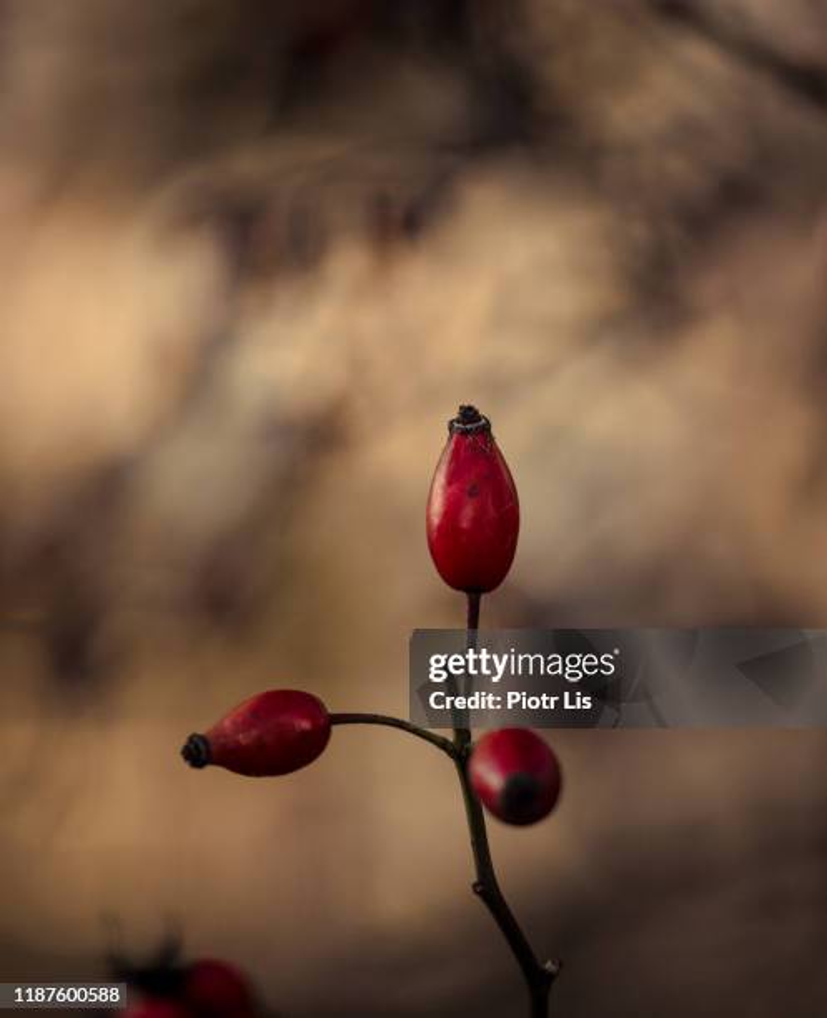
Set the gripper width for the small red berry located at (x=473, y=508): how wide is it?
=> around 0.4 inches
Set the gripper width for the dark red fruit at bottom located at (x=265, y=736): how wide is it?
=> around 0.4 inches
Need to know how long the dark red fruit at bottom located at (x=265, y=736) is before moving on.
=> around 0.7 inches
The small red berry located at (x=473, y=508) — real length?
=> around 0.9 inches
